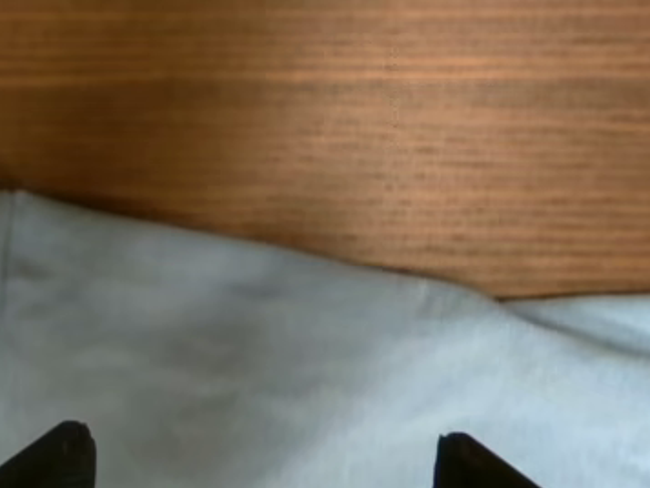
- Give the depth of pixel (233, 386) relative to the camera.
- Pixel (233, 386) sits about 202 mm away.
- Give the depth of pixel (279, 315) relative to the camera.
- Pixel (279, 315) sits about 199 mm away.
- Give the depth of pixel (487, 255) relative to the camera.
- Pixel (487, 255) sits about 201 mm away.
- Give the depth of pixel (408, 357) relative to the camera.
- Pixel (408, 357) sits about 205 mm away.
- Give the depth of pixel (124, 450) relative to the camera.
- Pixel (124, 450) sits about 203 mm away.
